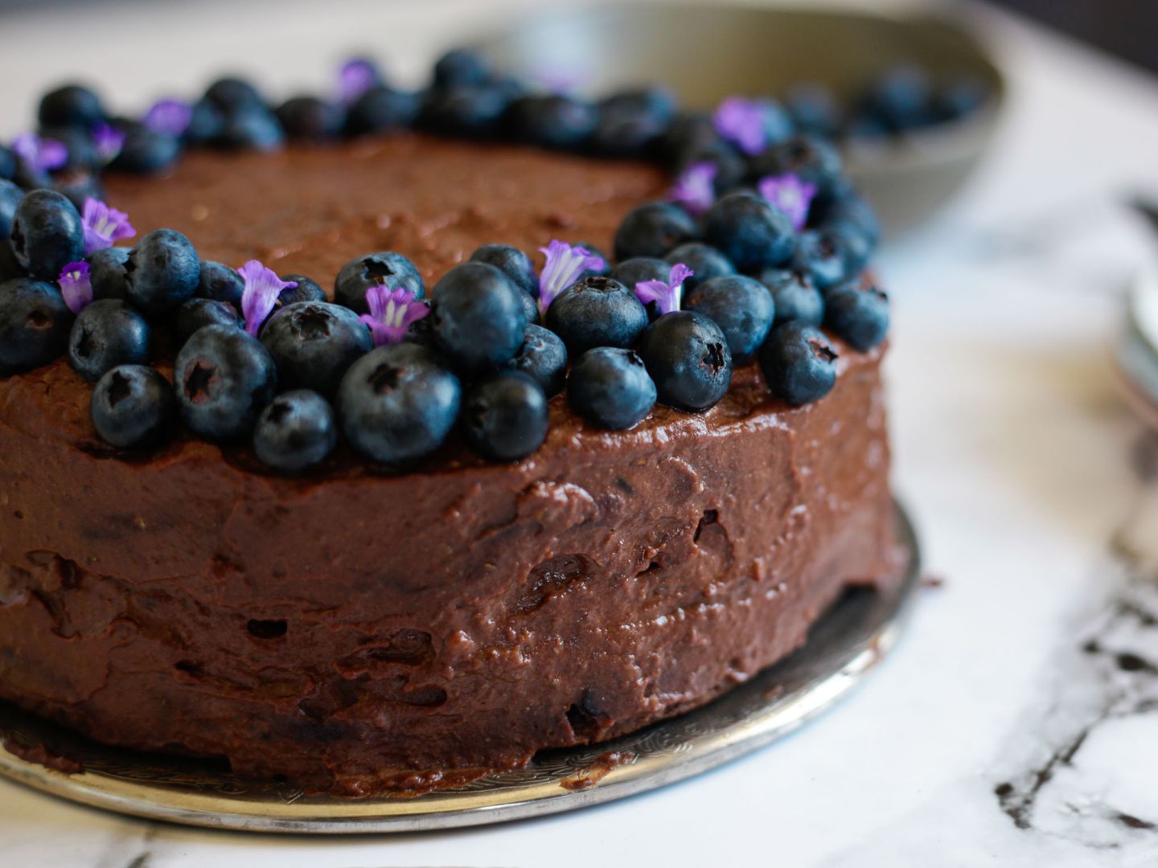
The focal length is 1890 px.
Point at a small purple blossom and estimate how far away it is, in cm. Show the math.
Position in the image: (563, 270)
Edge pixels: (539, 294), (585, 247)
Size in the image = sqrt((585 - 539)**2 + (294 - 247)**2) = 66 px
True size ~ 1.0 cm
Depth = focal length * true size / size in the image = 1890 * 1.0 / 66 = 28.6 cm
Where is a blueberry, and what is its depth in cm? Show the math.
Position in the image: (399, 403)
Edge pixels: (342, 431), (453, 374)
Size in the image = sqrt((453 - 342)**2 + (431 - 374)**2) = 125 px
True size ~ 1.8 cm
Depth = focal length * true size / size in the image = 1890 * 1.8 / 125 = 27.2 cm
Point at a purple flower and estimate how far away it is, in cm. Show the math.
Position in the image: (260, 293)
Edge pixels: (252, 334), (263, 265)
Size in the image = sqrt((263 - 252)**2 + (334 - 265)**2) = 70 px
True size ~ 1.1 cm
Depth = focal length * true size / size in the image = 1890 * 1.1 / 70 = 29.7 cm
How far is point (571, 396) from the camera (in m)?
0.279
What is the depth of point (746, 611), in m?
0.303
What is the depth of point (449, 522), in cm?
27.4
